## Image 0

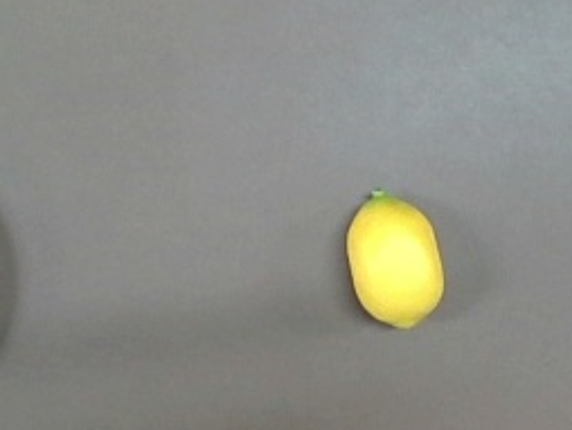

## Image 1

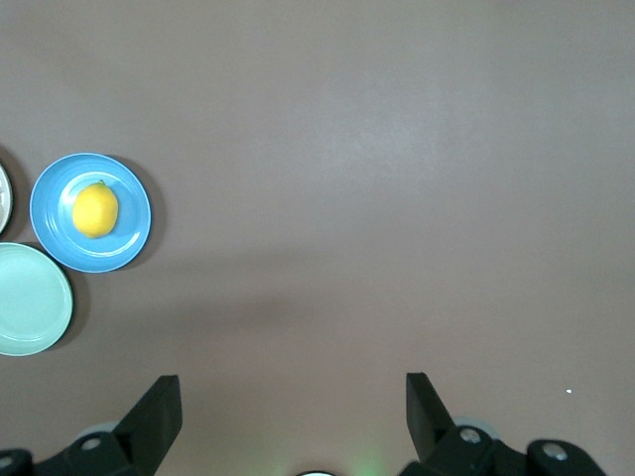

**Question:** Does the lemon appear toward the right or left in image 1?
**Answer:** Left.

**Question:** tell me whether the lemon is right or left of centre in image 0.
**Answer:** Right.

